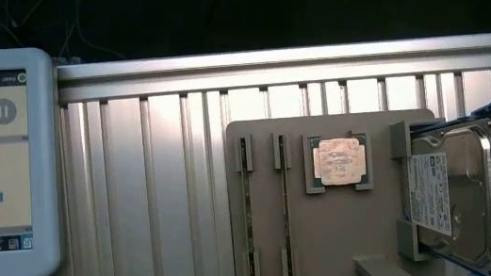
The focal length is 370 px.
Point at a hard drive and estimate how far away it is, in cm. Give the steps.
Location: (467, 214)
Edges: (461, 120), (472, 271)
Size in the image = sqrt((472 - 461)^2 + (271 - 120)^2) = 151 px
True size: about 10.3 cm
Distance = focal length * true size / size in the image = 370 * 10.3 / 151 = 25.2 cm
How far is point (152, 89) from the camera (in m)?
0.369
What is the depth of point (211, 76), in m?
0.371
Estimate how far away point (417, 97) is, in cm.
37.6
